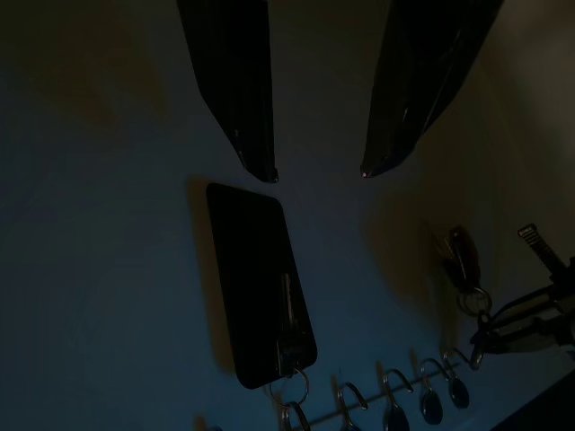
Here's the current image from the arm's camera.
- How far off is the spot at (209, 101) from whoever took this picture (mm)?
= 80
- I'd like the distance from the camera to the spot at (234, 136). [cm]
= 8.5
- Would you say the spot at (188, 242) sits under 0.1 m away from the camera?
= Nope
